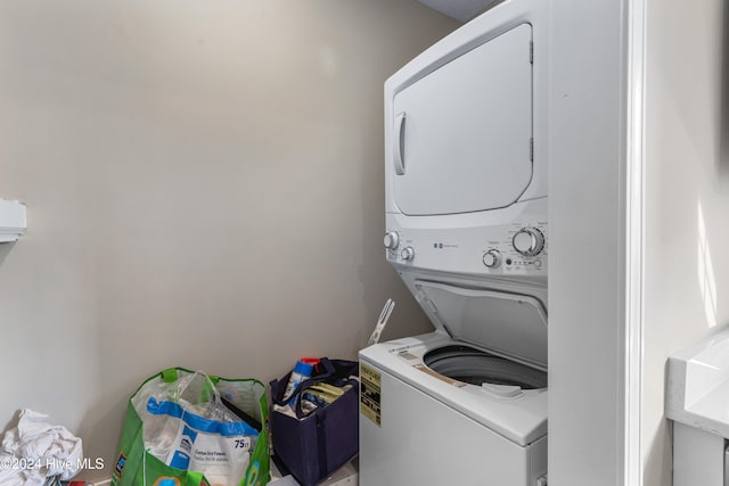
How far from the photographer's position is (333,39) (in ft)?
6.70

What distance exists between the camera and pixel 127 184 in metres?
1.56

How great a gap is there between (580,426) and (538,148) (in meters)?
0.72

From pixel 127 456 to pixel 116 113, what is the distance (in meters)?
1.45

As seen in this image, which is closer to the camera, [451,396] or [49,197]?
[451,396]

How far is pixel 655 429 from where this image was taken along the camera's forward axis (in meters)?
0.77

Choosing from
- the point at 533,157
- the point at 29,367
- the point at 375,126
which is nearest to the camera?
the point at 533,157

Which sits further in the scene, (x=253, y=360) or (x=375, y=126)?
(x=375, y=126)

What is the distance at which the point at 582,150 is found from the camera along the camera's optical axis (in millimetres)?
746

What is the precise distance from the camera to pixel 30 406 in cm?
142

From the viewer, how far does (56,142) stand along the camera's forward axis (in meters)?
1.44

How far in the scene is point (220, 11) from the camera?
173 centimetres

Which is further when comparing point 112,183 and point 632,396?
point 112,183

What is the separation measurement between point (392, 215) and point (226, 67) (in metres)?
1.12

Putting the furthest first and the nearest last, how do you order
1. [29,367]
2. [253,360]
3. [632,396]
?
[253,360]
[29,367]
[632,396]

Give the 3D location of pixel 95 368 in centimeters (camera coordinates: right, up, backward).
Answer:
(-116, -54, -151)

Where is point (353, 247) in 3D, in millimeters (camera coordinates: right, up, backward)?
(-66, -28, -2152)

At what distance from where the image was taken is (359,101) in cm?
215

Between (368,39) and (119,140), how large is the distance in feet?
4.93

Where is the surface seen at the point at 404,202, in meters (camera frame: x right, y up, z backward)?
(0.18, 0.18, -1.55)

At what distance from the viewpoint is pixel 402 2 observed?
228 centimetres

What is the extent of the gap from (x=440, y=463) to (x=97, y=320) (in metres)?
1.50

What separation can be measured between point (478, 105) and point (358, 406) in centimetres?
136
